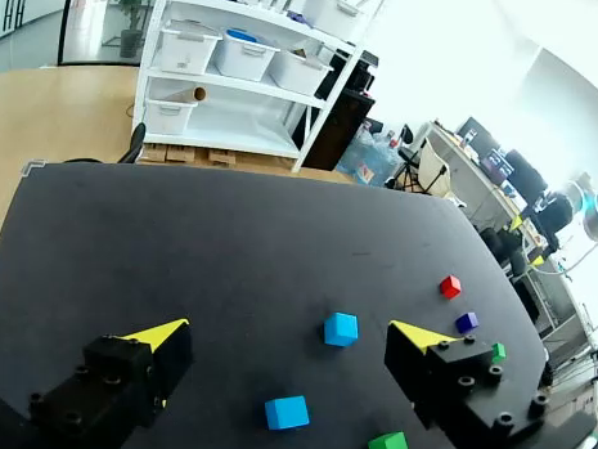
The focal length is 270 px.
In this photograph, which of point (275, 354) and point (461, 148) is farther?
point (461, 148)

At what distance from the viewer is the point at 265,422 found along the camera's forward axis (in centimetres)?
21.3

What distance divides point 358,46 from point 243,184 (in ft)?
4.563

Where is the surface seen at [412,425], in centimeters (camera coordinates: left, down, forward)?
(-15.2, 26.2, 26.0)

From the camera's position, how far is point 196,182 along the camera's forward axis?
1.305 ft

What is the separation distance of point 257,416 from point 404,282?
0.335m

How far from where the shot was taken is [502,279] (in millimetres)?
671

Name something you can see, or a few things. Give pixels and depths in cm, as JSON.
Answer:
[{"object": "blue cubes", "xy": [341, 327], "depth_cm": 29.6}]

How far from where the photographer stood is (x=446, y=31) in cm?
184.1

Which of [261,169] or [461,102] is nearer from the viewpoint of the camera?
[261,169]

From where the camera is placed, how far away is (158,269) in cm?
27.8

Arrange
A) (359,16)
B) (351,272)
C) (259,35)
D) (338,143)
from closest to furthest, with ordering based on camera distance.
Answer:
1. (351,272)
2. (359,16)
3. (259,35)
4. (338,143)

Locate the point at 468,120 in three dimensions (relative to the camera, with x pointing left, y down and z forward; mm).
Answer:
(-2110, -1281, 2690)

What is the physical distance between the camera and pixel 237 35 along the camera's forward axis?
123.5cm

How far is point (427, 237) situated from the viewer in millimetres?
600

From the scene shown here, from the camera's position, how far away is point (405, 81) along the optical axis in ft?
7.217

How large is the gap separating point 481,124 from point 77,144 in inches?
161.72

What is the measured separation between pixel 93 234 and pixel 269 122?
189.2 centimetres
